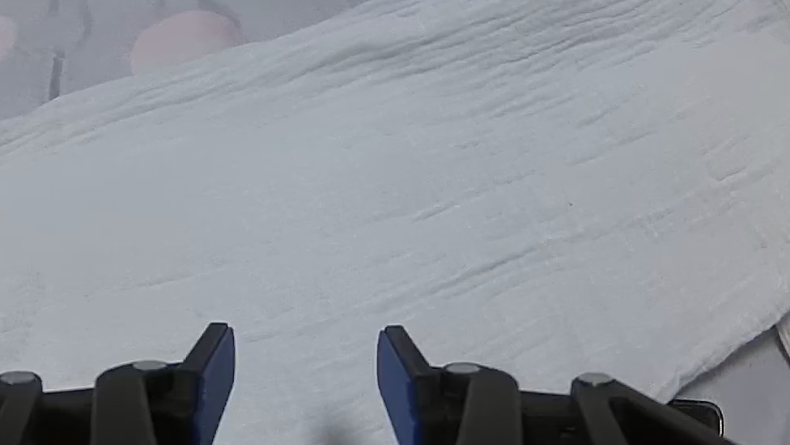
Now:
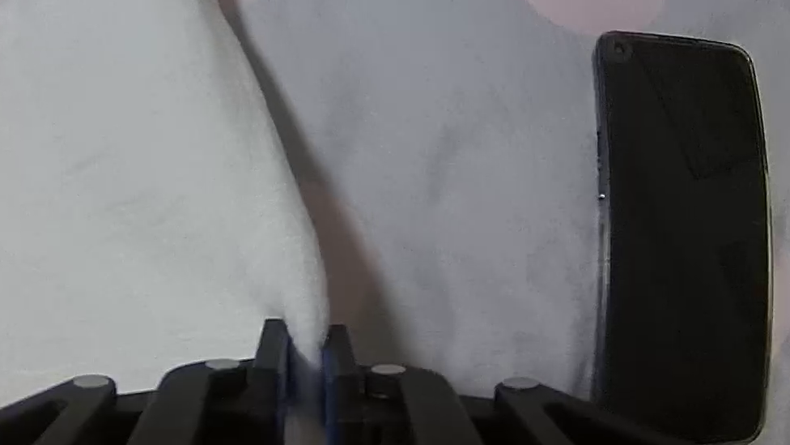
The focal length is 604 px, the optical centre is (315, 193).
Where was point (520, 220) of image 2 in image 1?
out of view
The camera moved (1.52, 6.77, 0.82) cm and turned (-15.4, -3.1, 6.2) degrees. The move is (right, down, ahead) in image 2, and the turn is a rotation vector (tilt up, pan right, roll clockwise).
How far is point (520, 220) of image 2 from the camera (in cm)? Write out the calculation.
In image 1: out of view, so can't triangulate
Depth by eye ≈ 20.2 cm
